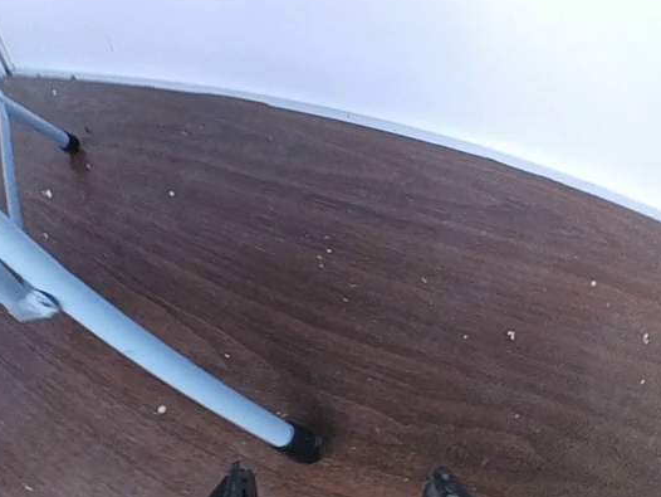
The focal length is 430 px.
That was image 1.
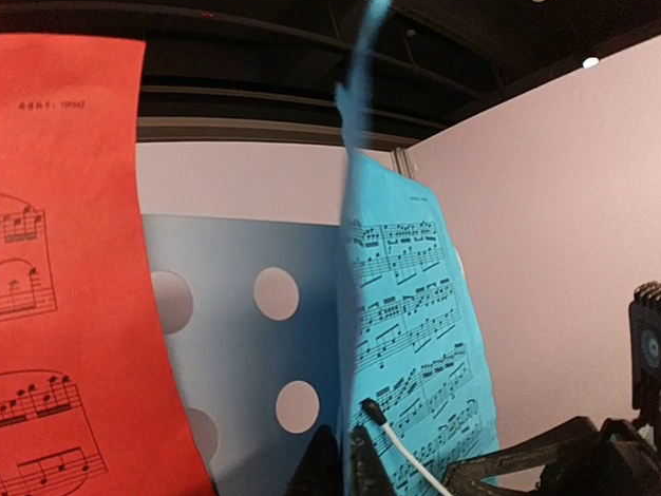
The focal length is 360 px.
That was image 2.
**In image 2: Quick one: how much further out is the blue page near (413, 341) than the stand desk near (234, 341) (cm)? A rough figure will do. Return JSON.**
{"estimate_cm": 7}

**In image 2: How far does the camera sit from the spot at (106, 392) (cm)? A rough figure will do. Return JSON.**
{"estimate_cm": 8}

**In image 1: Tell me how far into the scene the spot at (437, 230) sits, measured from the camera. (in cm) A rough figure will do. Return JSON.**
{"estimate_cm": 31}

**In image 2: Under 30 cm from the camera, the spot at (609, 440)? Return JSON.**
{"estimate": true}

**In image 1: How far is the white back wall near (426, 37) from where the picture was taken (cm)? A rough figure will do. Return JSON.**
{"estimate_cm": 31}

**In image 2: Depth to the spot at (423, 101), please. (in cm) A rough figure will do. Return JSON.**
{"estimate_cm": 329}

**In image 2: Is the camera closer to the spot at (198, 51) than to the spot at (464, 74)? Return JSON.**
{"estimate": true}

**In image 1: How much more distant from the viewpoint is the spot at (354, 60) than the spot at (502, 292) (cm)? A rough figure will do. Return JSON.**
{"estimate_cm": 8}

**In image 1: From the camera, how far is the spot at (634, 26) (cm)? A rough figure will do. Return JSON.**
{"estimate_cm": 23}

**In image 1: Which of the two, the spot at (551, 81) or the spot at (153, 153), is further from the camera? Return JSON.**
{"estimate": "spot at (153, 153)"}

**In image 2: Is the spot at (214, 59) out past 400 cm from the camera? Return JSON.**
{"estimate": false}

